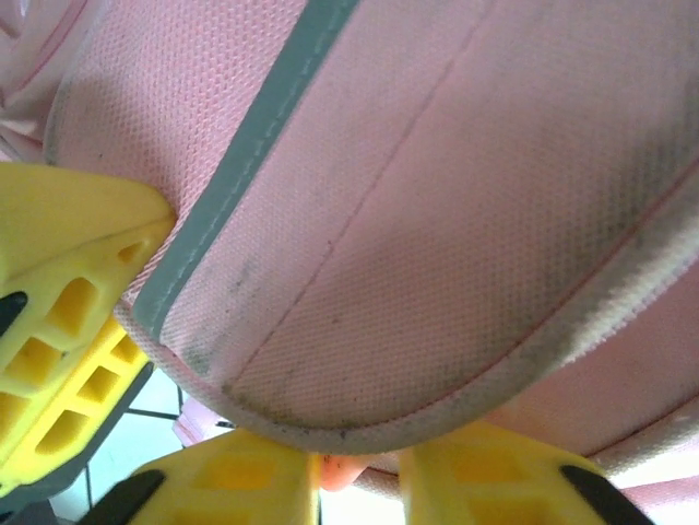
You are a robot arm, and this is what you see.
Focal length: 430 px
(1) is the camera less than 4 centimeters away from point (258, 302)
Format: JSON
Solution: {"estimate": false}
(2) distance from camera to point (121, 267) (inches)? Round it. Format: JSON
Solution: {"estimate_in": 3}
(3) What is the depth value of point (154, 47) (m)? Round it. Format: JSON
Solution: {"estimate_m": 0.10}
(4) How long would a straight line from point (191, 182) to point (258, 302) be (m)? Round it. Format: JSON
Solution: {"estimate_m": 0.04}
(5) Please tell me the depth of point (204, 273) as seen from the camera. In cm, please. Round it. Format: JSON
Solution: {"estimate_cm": 8}
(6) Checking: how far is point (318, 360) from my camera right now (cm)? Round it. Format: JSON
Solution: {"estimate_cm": 7}
